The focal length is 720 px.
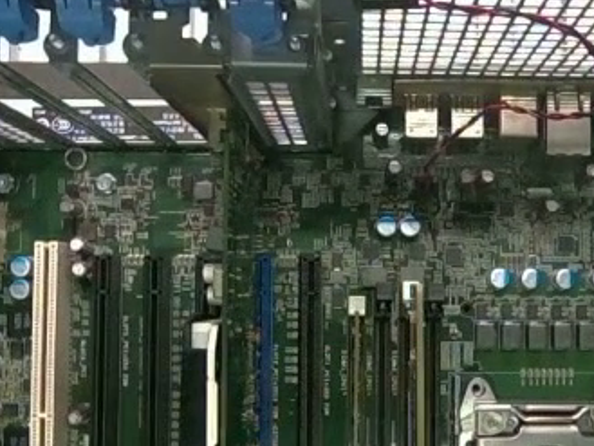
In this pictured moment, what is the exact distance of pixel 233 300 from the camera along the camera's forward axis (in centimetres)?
22.9

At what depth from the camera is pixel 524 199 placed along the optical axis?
0.29 metres

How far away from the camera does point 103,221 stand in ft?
0.98

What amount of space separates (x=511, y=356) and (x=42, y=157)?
0.679 feet

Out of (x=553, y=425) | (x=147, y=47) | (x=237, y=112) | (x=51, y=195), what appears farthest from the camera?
(x=51, y=195)

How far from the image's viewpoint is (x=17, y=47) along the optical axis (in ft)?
0.65

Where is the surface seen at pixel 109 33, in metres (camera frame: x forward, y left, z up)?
(0.187, 0.046, 0.047)

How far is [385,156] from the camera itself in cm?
29.3

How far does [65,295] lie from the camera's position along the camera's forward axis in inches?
11.48

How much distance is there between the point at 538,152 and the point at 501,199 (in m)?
0.02

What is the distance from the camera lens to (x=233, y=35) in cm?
18.8

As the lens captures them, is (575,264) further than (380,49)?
Yes

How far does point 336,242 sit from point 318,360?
48 millimetres

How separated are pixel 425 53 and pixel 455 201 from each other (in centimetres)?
7.5

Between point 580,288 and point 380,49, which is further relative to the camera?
point 580,288

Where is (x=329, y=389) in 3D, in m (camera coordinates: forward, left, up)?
(0.284, -0.013, -0.067)

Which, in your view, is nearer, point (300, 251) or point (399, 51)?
point (399, 51)

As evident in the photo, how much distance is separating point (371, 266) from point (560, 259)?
0.254 feet

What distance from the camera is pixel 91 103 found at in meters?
0.24

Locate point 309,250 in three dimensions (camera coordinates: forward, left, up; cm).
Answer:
(29.2, -0.6, -1.1)

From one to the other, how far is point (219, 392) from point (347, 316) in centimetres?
8.1

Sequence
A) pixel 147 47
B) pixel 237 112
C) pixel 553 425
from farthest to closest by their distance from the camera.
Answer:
1. pixel 553 425
2. pixel 237 112
3. pixel 147 47

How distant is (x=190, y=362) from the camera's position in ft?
0.72
